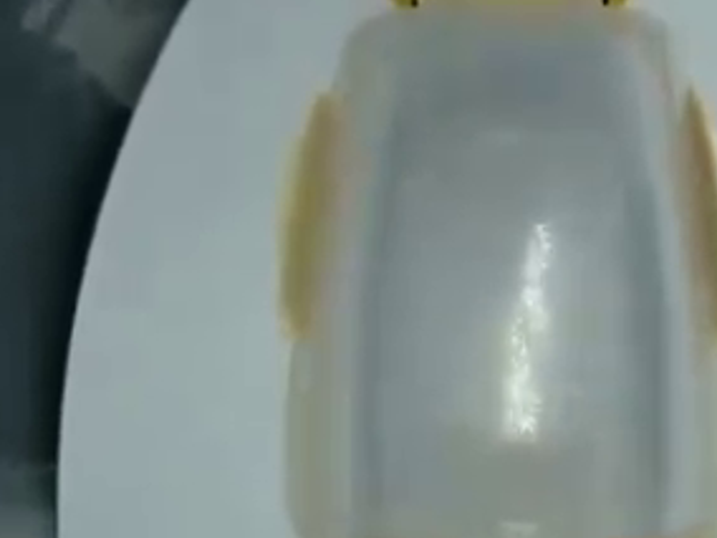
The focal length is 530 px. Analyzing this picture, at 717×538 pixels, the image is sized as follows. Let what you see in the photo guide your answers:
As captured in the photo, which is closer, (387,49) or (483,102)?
(483,102)

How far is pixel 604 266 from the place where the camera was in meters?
0.183

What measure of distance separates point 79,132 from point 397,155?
8.46 inches

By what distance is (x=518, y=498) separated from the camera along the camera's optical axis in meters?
0.162

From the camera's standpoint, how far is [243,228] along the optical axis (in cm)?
23.5

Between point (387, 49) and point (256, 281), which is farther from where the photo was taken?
point (387, 49)

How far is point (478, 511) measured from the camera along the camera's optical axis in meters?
0.165

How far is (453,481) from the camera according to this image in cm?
17.1

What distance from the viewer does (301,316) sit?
0.211 metres

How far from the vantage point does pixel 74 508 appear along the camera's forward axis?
8.45 inches

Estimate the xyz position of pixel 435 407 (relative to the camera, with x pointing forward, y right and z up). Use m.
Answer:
(0.182, 0.027, -0.049)

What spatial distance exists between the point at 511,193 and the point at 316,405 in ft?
0.365

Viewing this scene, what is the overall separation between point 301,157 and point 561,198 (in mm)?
115

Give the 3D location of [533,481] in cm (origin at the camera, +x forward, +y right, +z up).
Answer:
(16.3, 5.8, -7.1)

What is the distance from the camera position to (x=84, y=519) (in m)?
0.211

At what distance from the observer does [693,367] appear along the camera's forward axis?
0.525ft

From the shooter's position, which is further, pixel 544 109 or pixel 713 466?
pixel 544 109

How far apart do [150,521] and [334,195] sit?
0.523 ft

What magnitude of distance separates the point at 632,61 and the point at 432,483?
20.6 centimetres

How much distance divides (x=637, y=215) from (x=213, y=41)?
25.7 centimetres

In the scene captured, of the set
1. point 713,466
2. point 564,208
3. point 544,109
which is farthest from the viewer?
point 544,109

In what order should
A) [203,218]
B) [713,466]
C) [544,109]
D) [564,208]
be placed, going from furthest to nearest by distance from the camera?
[203,218]
[544,109]
[564,208]
[713,466]

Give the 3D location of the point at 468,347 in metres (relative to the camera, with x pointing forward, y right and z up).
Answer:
(0.187, 0.039, -0.028)
